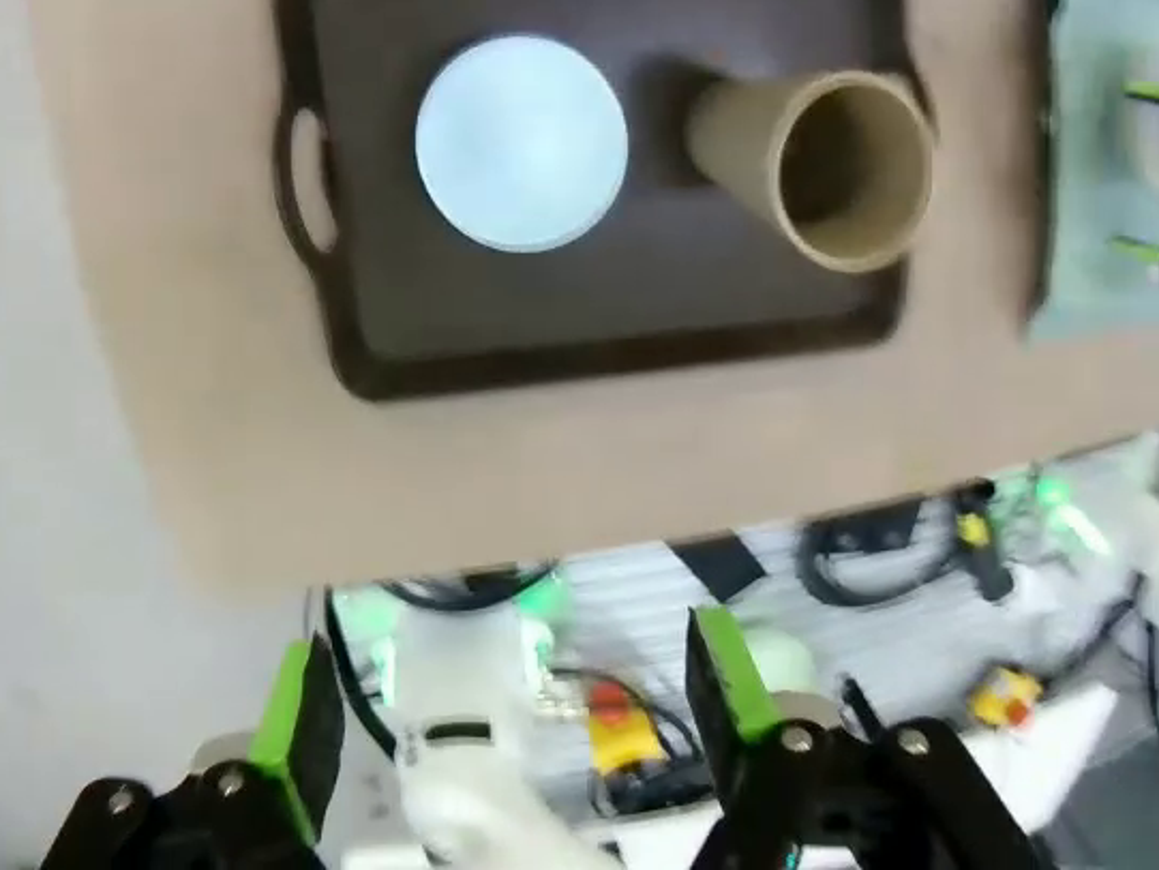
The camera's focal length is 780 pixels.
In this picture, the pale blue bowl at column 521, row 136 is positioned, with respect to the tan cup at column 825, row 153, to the left.
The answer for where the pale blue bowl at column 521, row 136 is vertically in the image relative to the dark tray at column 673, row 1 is down.
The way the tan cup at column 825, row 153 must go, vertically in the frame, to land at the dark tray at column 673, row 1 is up.
